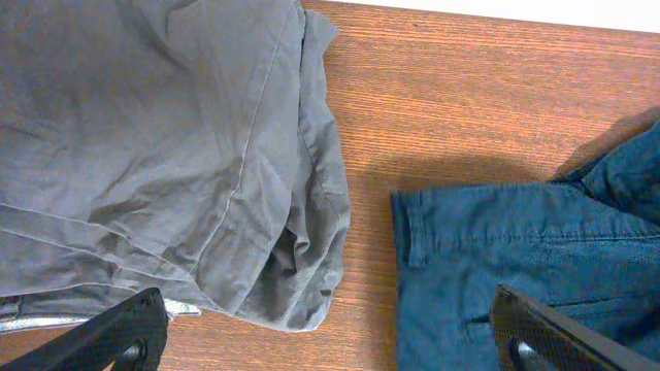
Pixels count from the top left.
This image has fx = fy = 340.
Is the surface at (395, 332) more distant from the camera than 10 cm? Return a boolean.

true

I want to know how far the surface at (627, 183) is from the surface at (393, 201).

18.9 cm

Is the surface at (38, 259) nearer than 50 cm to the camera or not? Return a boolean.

true

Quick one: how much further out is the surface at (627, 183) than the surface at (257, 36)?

6.4 cm

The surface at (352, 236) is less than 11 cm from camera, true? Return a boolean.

false

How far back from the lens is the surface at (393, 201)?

26.2 cm

